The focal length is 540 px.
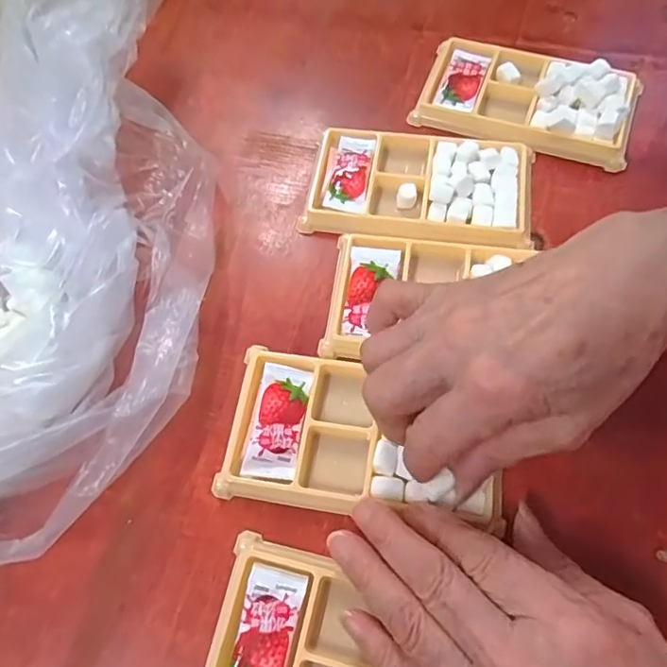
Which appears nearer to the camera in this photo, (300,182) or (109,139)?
(109,139)

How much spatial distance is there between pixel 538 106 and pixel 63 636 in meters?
0.40

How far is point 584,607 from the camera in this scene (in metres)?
0.18

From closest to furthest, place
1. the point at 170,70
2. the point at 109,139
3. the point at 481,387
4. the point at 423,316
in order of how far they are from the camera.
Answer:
the point at 481,387 < the point at 423,316 < the point at 109,139 < the point at 170,70

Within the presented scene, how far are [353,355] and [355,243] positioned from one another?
6.8cm

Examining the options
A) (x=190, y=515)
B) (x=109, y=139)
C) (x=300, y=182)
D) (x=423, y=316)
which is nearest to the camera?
(x=423, y=316)

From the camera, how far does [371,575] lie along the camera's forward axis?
21.6 centimetres

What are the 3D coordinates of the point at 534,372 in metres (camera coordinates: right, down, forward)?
(0.070, 0.014, 0.187)

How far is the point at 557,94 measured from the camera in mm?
348

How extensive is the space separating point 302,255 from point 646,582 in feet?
0.79

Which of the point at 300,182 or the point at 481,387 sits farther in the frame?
the point at 300,182

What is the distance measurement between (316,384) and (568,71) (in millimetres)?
265

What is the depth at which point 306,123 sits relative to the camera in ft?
1.21

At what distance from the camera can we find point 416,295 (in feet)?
0.77

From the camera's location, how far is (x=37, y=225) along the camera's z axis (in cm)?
29.4

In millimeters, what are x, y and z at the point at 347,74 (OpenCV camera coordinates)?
(10, -187, 387)

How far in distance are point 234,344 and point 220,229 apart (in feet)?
0.25

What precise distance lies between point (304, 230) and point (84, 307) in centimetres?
13.4

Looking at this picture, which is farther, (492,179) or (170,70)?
(170,70)

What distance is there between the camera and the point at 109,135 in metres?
0.31

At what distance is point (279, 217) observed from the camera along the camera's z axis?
1.105ft

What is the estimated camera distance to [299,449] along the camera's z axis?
268 millimetres

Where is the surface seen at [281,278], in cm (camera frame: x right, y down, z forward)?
(-3.1, -3.3, 31.9)
